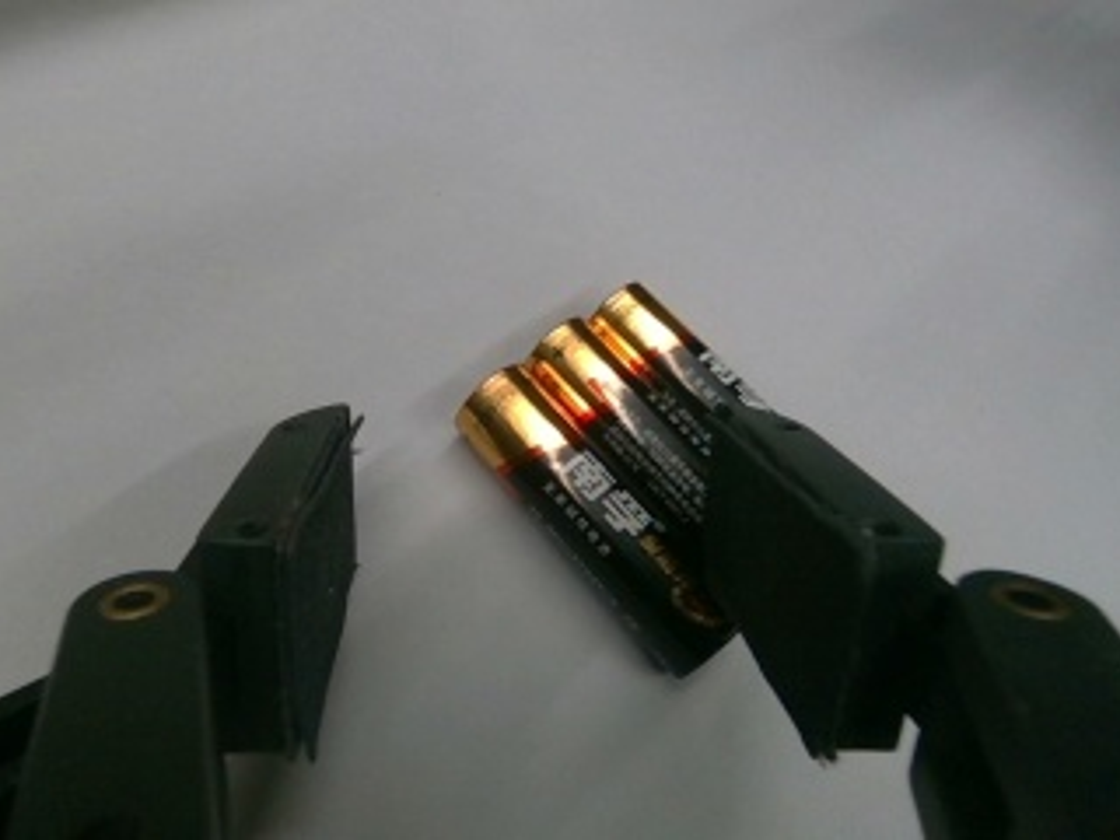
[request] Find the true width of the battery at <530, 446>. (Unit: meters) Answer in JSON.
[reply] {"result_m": 0.013}
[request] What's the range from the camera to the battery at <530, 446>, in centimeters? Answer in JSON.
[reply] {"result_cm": 11.4}
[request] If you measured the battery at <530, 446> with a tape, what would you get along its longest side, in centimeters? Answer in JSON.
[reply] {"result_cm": 5.0}
